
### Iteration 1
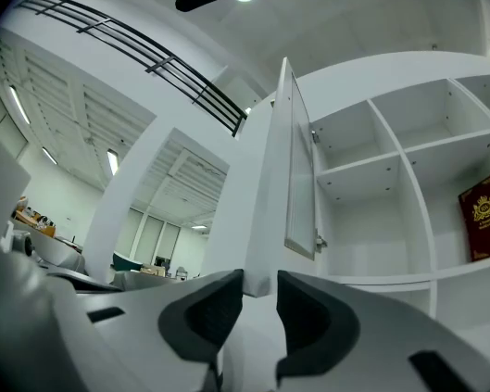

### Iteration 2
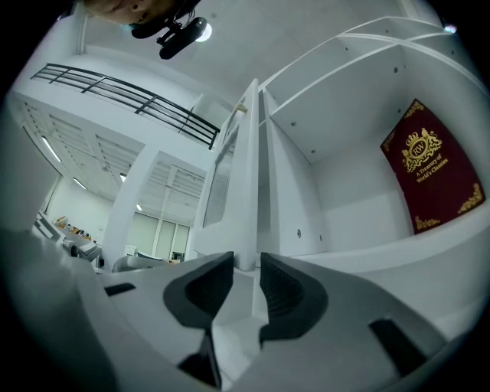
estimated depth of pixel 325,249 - 1ft.
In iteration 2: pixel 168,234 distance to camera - 17ft.
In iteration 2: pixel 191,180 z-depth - 8ft.
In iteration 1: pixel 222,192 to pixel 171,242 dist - 19ft.
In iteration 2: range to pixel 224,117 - 11ft.
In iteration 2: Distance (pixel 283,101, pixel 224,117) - 13ft.
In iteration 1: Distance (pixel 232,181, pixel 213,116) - 4ft.
